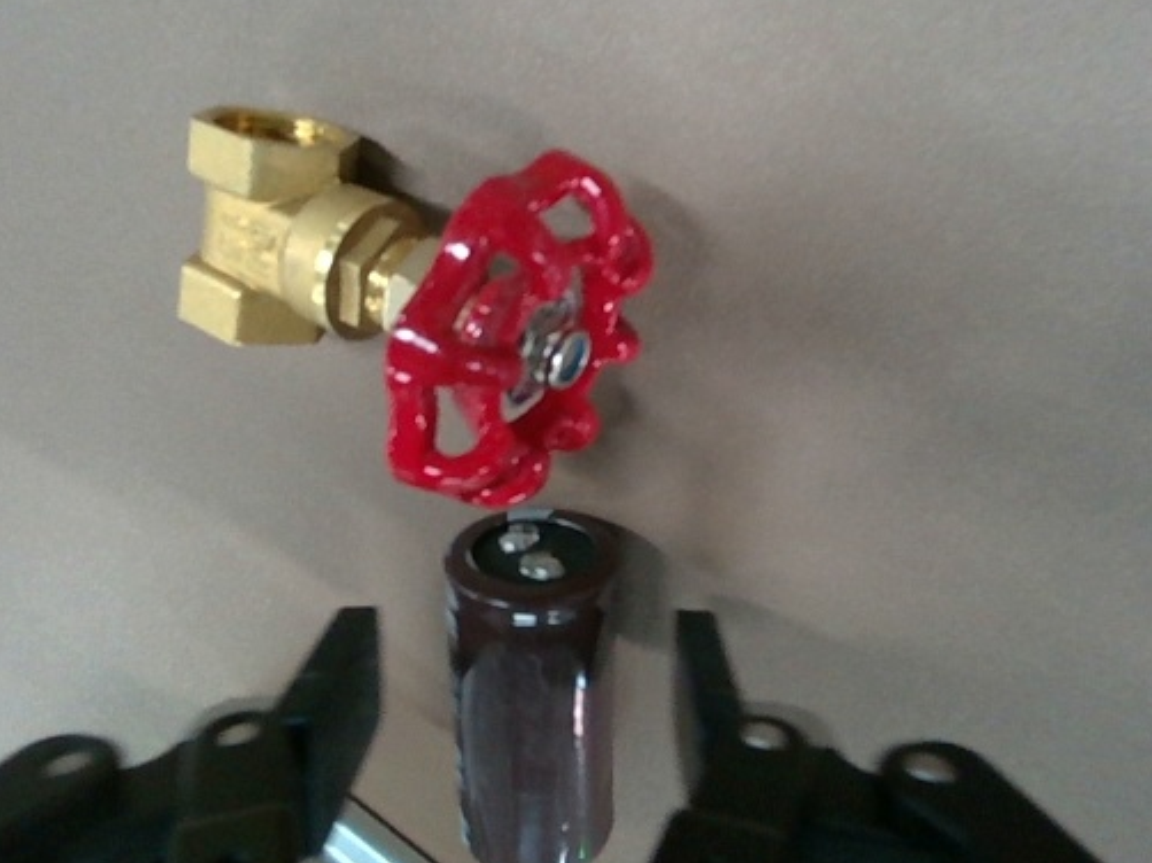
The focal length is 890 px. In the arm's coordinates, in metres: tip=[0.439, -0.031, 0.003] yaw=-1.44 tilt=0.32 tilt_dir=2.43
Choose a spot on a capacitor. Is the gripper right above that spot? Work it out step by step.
Capacitor: pixel (524, 710)
Where the gripper would land: (522, 685)
Gap right in the picture ~ 0.006 m
Gap up in the picture ~ 0.009 m (measured parallel to the ground, though from here the point appears below the landing spot)
Picture right, in the arm's axes = (cos(yaw), sin(yaw)) = (cos(-1.44), sin(-1.44)) = (0.130, -0.991)
Picture up, in the arm's axes = (-sin(yaw), cos(yaw)) = (0.991, 0.130)
Move = gap right * picture right + gap up * picture up = 0.006 * (0.130, -0.991) + 0.009 * (0.991, 0.130) = (0.010, -0.005) m
Goal = tip + move = (0.439, -0.031) + (0.010, -0.005) = (0.449, -0.036) m
Distance to move = sqrt(0.010**2 + (-0.005)**2) = 0.011 m
Lined up (within 0.02 m)? 0.011 < 0.02, so yes
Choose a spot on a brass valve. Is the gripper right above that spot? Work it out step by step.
Brass valve: pixel (421, 306)
Where the gripper would land: (522, 685)
Gap right in the picture ~ 0.002 m
Gap up in the picture ~ 0.081 m
Picture right, in the arm's axes = (cos(yaw), sin(yaw)) = (cos(-1.44), sin(-1.44)) = (0.130, -0.991)
Picture up, in the arm's axes = (-sin(yaw), cos(yaw)) = (0.991, 0.130)
Move = gap right * picture right + gap up * picture up = 0.002 * (0.130, -0.991) + 0.081 * (0.991, 0.130) = (0.081, 0.009) m
Goal = tip + move = (0.439, -0.031) + (0.081, 0.009) = (0.520, -0.022) m
Distance to move = sqrt(0.081**2 + 0.009**2) = 0.081 m
Lined up (within 0.02 m)? 0.081 >= 0.02, so no
